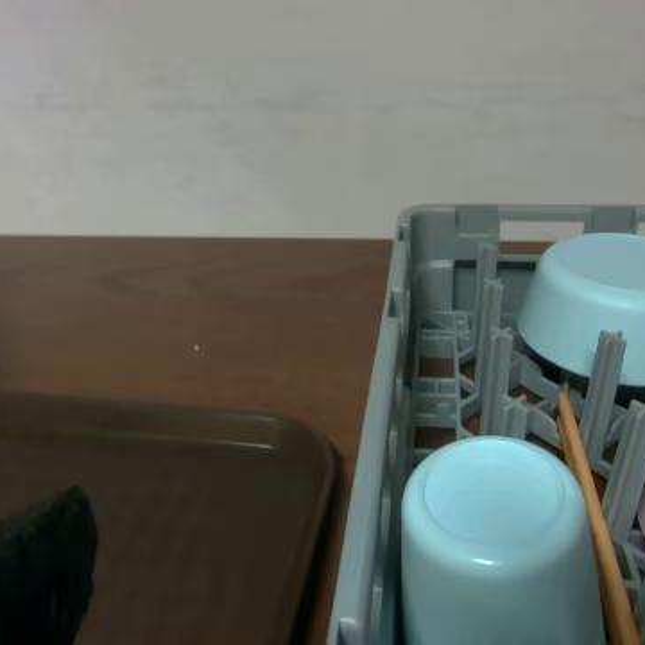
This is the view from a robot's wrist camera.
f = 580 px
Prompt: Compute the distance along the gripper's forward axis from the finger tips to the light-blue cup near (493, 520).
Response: 6 cm.

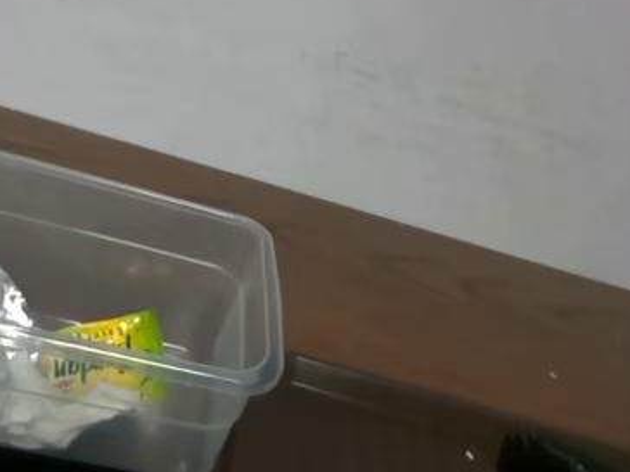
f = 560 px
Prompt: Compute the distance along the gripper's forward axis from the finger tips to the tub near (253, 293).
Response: 18 cm.

